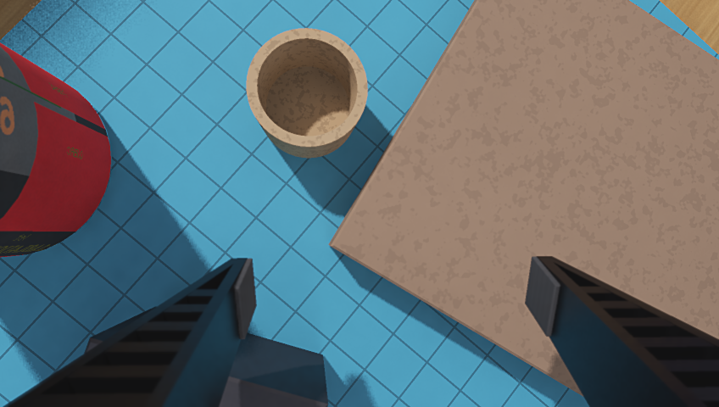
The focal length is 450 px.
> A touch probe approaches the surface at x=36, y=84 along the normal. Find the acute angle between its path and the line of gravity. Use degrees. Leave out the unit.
90
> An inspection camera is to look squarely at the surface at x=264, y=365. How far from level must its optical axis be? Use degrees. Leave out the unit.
0
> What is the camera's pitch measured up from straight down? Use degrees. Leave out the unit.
7
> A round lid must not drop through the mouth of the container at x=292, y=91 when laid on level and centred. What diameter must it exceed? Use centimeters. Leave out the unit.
3.3
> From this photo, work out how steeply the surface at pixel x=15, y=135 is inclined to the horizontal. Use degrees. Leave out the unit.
90
